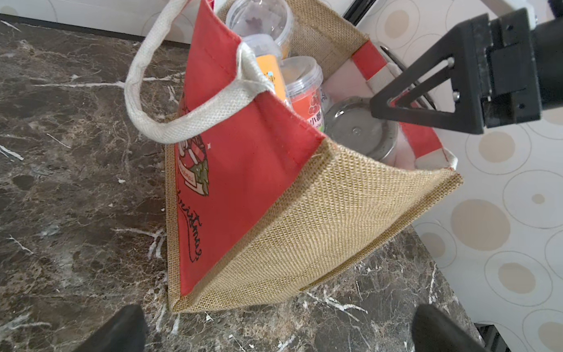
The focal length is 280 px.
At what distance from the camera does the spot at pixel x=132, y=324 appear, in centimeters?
8.9 cm.

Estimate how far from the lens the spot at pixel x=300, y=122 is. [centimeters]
14.5 cm.

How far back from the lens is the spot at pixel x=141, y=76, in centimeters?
24.1 cm.

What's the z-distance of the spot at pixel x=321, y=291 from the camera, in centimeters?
40.3 cm.

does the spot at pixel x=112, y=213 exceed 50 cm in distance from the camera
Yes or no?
No.

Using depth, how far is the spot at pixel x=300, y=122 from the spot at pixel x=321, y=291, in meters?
0.320 m.

